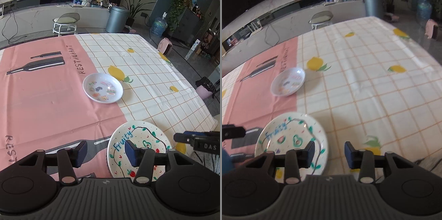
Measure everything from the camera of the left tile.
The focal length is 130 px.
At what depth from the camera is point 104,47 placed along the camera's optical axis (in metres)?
0.45

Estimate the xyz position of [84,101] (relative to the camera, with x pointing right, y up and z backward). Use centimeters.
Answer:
(-5.9, 2.0, -28.2)

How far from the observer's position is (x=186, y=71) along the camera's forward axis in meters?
1.59

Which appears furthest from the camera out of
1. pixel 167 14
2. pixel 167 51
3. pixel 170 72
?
pixel 167 14

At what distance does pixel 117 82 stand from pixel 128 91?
0.04m

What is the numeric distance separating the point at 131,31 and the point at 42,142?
196.6 cm

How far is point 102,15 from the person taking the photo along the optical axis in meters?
1.39

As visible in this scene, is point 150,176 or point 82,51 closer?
point 150,176

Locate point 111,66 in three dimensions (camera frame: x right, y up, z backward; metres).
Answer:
(0.004, 0.136, -0.383)

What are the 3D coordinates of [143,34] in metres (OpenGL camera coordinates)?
(0.606, 1.323, -1.893)

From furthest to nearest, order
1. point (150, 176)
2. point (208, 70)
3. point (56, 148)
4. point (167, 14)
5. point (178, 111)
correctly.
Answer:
point (208, 70)
point (167, 14)
point (178, 111)
point (56, 148)
point (150, 176)

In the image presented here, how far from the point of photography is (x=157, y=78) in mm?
423

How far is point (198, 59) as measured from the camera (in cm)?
247.1

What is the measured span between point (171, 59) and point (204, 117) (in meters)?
1.57

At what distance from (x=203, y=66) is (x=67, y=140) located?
10.872 ft

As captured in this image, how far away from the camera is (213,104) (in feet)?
4.57

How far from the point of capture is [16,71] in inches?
10.71

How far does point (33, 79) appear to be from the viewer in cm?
27.5

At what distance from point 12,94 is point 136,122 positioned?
0.30 metres

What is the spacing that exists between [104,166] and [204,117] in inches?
16.99

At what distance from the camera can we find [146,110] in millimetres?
321

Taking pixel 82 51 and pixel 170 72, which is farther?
pixel 170 72

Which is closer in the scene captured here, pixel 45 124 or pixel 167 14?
pixel 45 124
